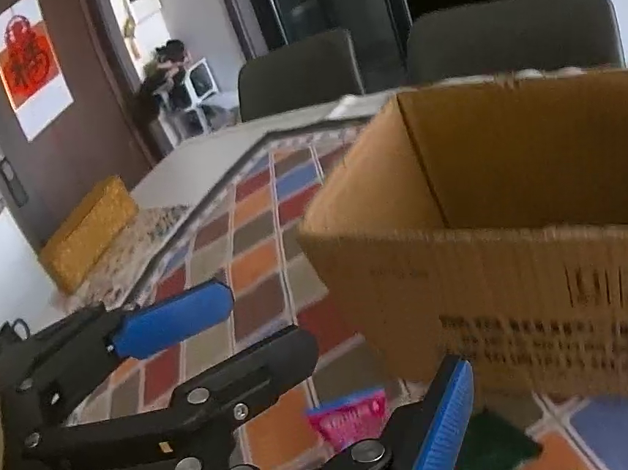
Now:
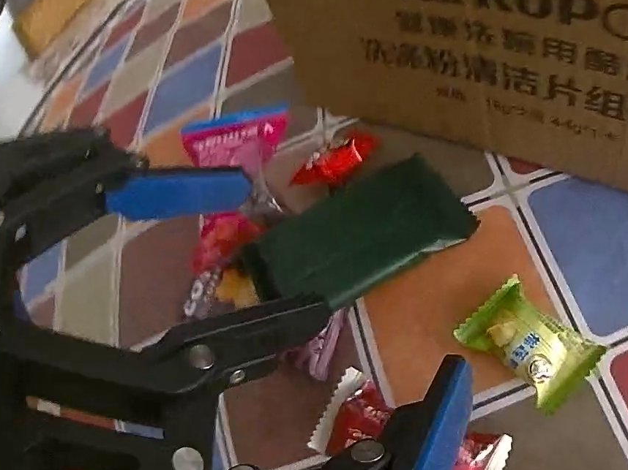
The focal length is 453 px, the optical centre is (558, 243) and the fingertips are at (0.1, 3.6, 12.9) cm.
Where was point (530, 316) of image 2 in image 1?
out of view
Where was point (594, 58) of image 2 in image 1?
[590, 347]
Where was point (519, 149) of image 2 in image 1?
[555, 390]
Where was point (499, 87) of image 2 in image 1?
[535, 365]
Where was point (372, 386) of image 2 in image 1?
out of view
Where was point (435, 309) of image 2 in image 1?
out of view
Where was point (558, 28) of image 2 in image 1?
[565, 338]
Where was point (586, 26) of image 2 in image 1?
[581, 335]
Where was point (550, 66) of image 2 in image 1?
[564, 353]
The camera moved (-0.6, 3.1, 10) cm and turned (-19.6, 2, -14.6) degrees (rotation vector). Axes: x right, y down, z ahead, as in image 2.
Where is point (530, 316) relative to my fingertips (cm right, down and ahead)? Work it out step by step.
In image 1: out of view, so can't triangulate
Estimated depth ≈ 14.8 cm
Right of the camera = (x - centre x) * depth / focal length = (530 - 558) * 14.8 / 453 = -0.9 cm
Down from the camera = (y - centre y) * depth / focal length = (316 - 243) * 14.8 / 453 = 2.4 cm
Offset = (right, down, depth) - fingertips = (-0.9, 2.4, 14.8) - (0.1, 3.6, 12.9) = (-1.0, -1.2, 1.9) cm
Is that point where the fingertips would close? no
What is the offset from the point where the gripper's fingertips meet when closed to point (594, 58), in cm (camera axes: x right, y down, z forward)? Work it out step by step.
In image 1: (590, 347)
Lens distortion: too large to triangulate
Estimated depth ≈ 12.6 cm
Right of the camera ≈ 1.1 cm
Down from the camera ≈ -5.5 cm
Offset = (right, down, depth) - fingertips = (1.1, -5.5, 12.6) - (0.1, 3.6, 12.9) = (1.0, -9.1, -0.3) cm
Is that point where the fingertips would close? no
